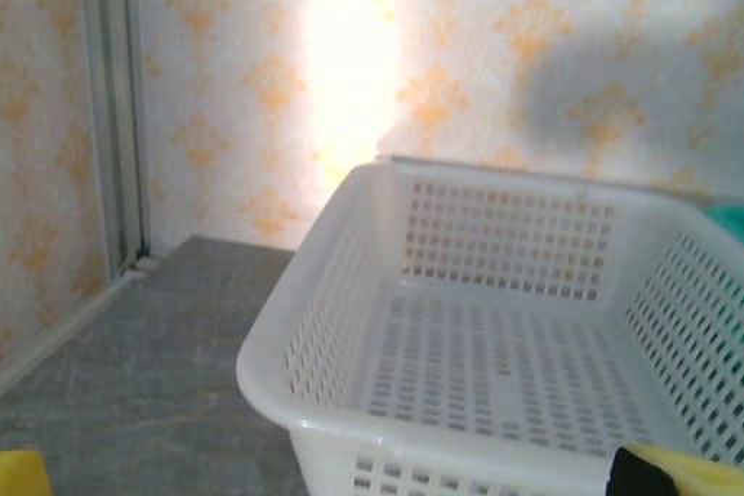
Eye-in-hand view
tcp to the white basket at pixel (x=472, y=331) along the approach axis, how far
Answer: approximately 30.5 centimeters
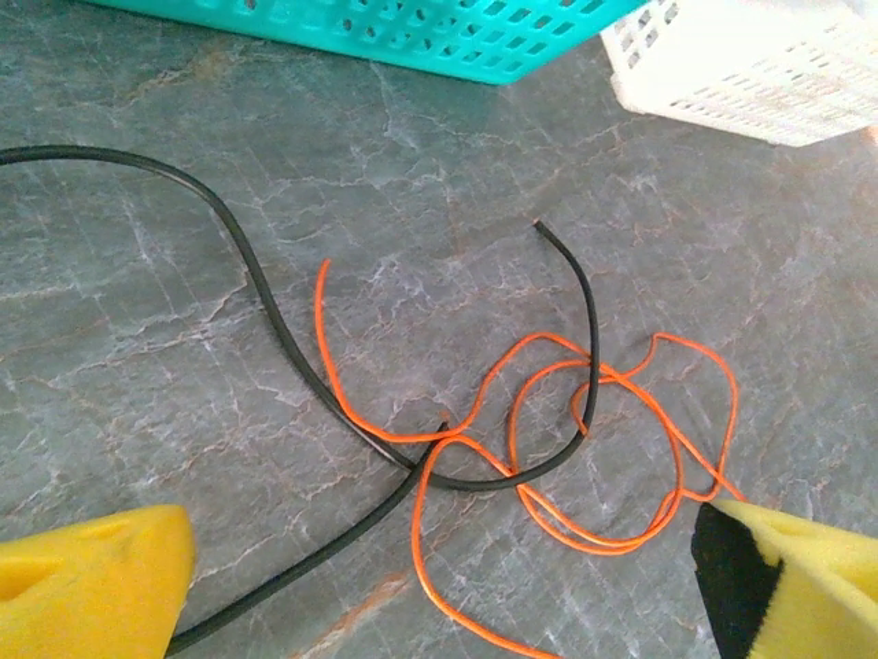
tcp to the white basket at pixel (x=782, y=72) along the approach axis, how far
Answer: approximately 20.7 centimeters
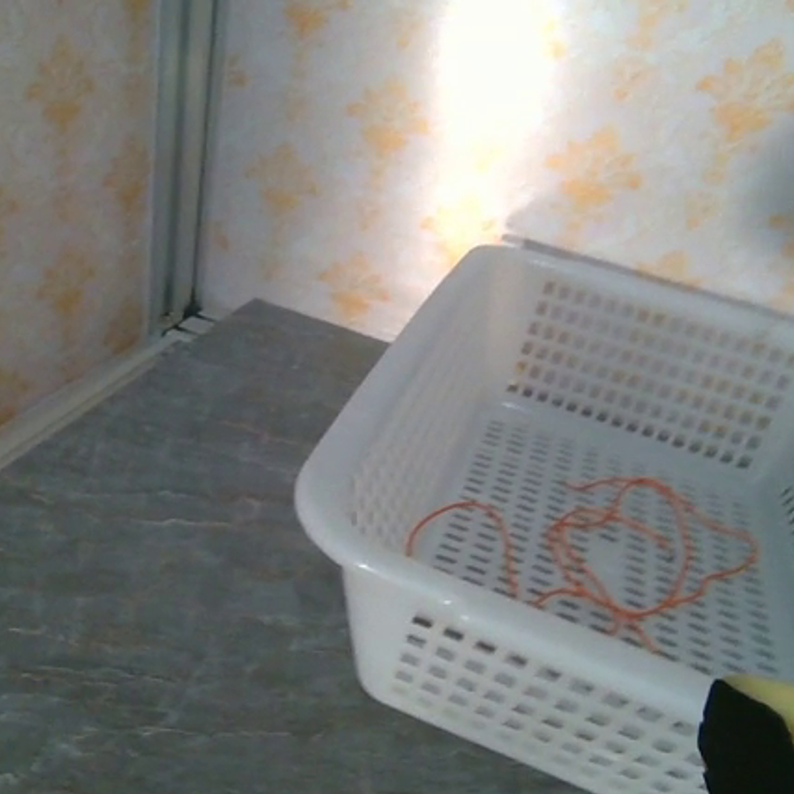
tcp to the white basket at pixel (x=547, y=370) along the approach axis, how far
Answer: approximately 40.5 centimeters
